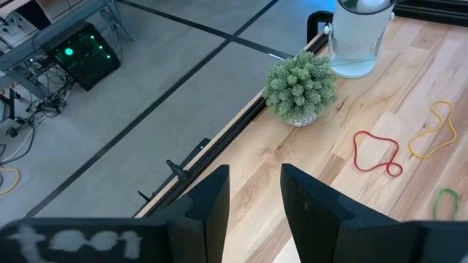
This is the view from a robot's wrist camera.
The spiky green plant ball is located 35.0 cm from the end effector's fingertips.
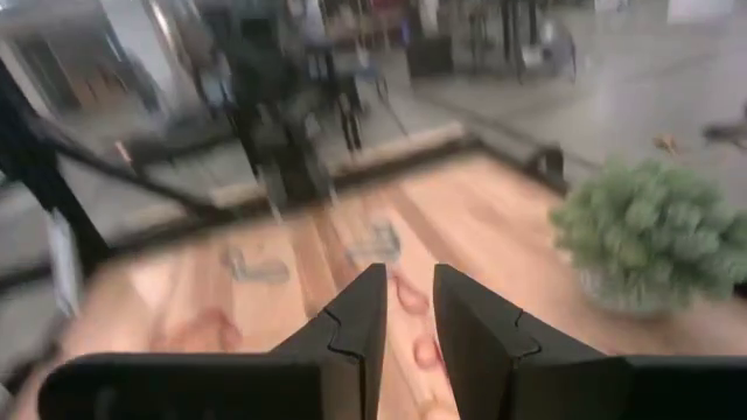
The spiky green plant ball is located 28.0 cm from the end effector's fingertips.
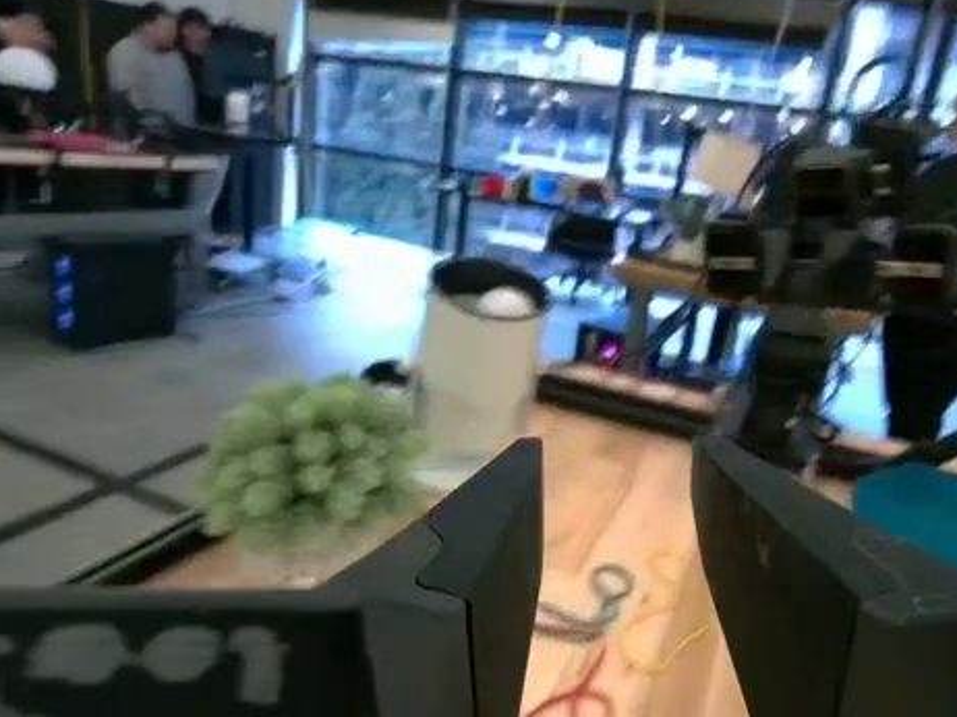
The spiky green plant ball is located 32.8 cm from the end effector's fingertips.
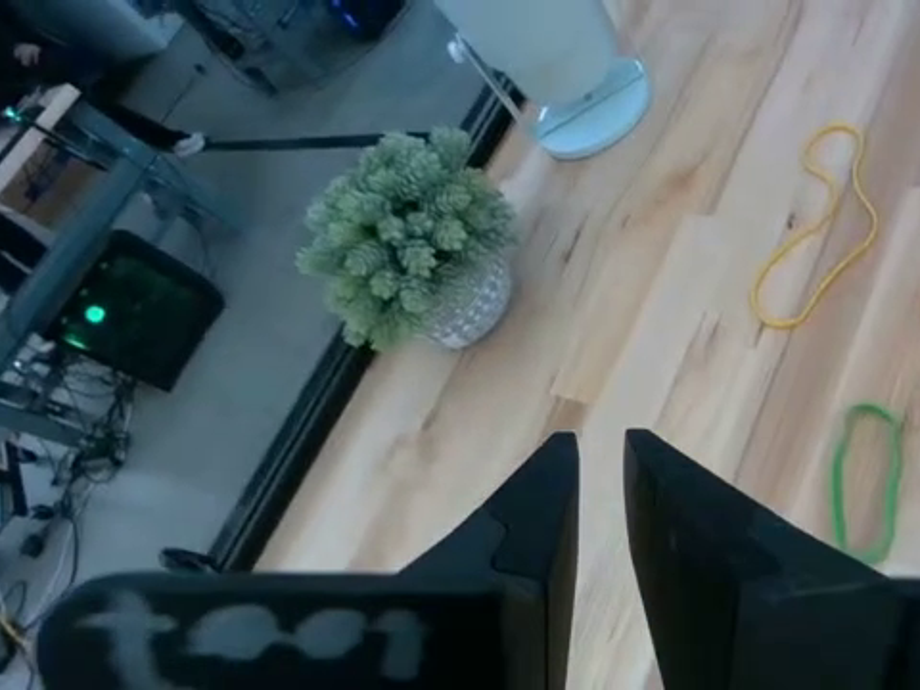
The spiky green plant ball is located 30.8 cm from the end effector's fingertips.
